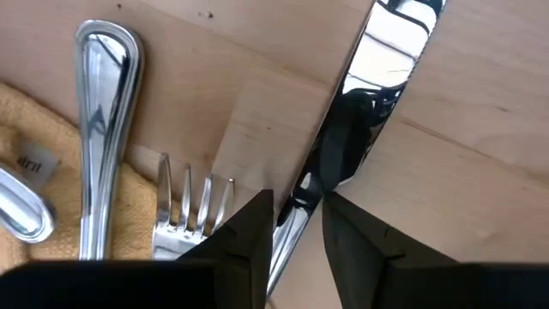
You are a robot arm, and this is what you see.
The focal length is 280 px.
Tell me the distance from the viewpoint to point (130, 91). roughly 4 in
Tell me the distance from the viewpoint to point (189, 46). roughly 3 in
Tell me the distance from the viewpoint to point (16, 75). roughly 4 in
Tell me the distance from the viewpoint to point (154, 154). roughly 4 in
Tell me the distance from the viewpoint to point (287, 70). roughly 4 in
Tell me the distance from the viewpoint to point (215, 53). roughly 3 in
